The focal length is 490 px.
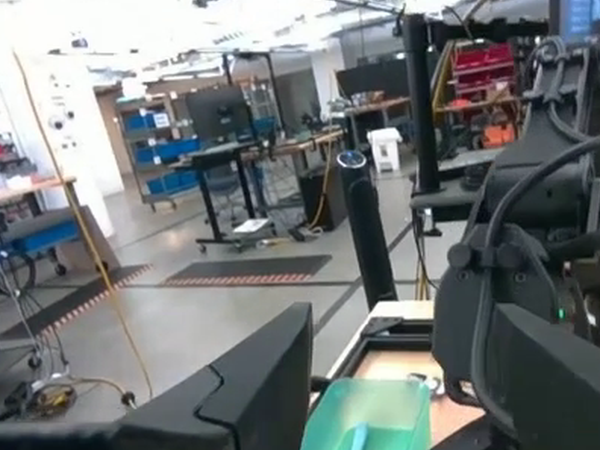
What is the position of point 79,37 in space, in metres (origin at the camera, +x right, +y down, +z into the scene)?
(-2.327, -2.003, 5.591)

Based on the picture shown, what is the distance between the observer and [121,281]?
4565 mm

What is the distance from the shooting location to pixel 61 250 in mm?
5106

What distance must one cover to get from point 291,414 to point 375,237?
203.4 cm

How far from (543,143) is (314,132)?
212.59 inches

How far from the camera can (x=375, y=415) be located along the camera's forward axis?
1.981ft

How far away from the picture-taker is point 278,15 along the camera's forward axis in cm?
585.5

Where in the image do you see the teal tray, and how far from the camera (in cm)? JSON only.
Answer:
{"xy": [364, 438], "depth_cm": 58.0}

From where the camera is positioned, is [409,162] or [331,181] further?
[409,162]

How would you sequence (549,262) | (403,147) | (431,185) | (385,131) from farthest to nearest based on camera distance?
(403,147)
(385,131)
(431,185)
(549,262)

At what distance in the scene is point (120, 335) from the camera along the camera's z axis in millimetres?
3388

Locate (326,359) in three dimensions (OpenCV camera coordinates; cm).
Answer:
(13.8, 68.0, 246.0)

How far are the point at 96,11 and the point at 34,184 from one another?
7.526 ft

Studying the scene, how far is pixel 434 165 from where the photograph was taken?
112.6 centimetres

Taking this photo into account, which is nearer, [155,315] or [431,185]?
[431,185]

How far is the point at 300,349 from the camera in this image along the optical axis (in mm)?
87

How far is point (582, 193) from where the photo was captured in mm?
269

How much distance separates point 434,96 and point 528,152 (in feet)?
2.729
